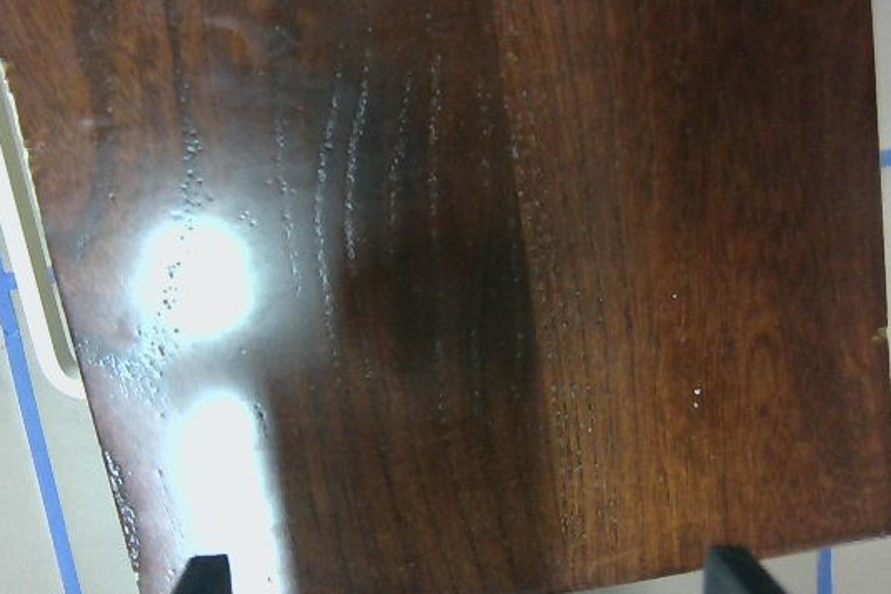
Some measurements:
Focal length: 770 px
Q: in the gripper's own frame, how should the end effector translate to align with the white handle @ (x=37, y=313)? Round it.
Answer:
17 cm left and 3 cm up
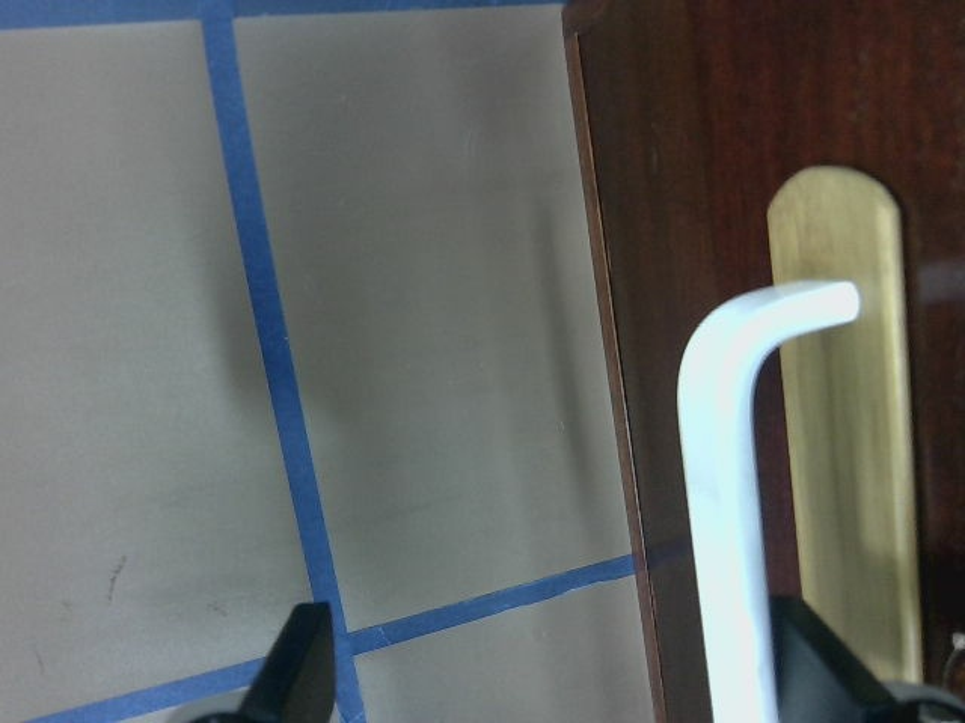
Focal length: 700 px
Q: in the gripper's own frame, how should the end effector translate to align with the white handle @ (x=729, y=347)? Round it.
Answer:
4 cm right and 6 cm up
